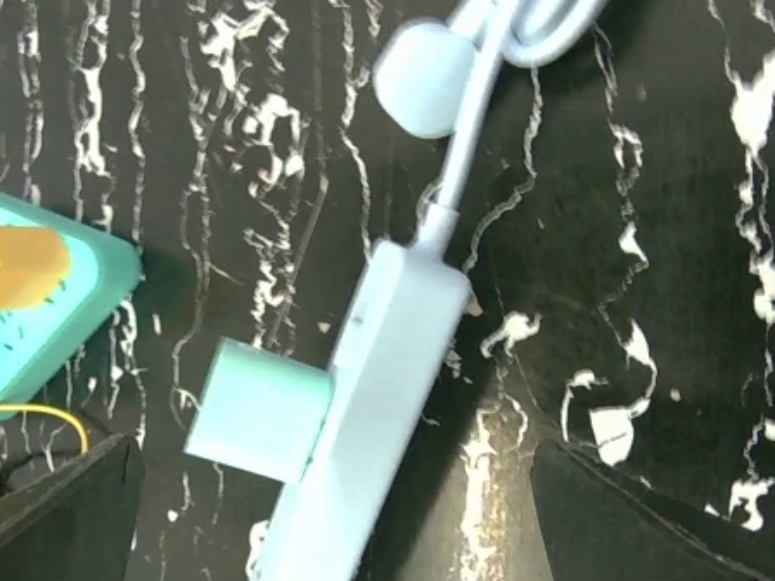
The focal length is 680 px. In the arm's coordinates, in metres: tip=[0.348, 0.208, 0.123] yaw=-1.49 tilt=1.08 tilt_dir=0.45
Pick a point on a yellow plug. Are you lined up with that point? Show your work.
Yellow plug: at (0, 267)
Where the gripper would land, going straight down: (512, 442)
Offset right in the image ~ -0.199 m
Offset up in the image ~ 0.076 m
Image right, in the arm's axes = (cos(yaw), sin(yaw)) = (cos(-1.49), sin(-1.49)) = (0.081, -0.997)
Image up, in the arm's axes = (-sin(yaw), cos(yaw)) = (0.997, 0.081)
Move = offset right * image right + offset up * image up = -0.199 * (0.081, -0.997) + 0.076 * (0.997, 0.081) = (0.060, 0.205) m
Goal = tip + move = (0.348, 0.208) + (0.060, 0.205) = (0.408, 0.413) m
Length of the move = sqrt(0.060**2 + 0.205**2) = 0.214 m
Lined up (within 0.02 m)? 0.214 >= 0.02, so no
